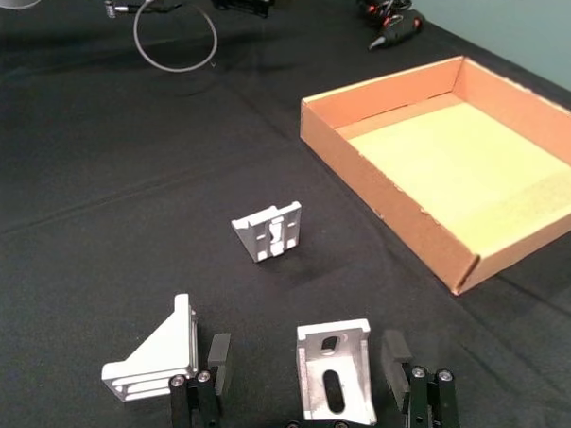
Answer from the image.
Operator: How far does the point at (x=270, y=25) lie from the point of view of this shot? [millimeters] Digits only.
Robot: 546
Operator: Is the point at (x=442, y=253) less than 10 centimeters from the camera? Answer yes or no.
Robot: No.
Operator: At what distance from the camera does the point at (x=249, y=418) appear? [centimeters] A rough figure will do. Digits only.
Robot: 19
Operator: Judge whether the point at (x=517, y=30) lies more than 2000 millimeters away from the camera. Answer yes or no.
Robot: No.
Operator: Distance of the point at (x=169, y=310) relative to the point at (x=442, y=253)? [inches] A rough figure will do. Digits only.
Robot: 7
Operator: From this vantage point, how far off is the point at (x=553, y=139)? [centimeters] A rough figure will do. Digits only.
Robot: 35
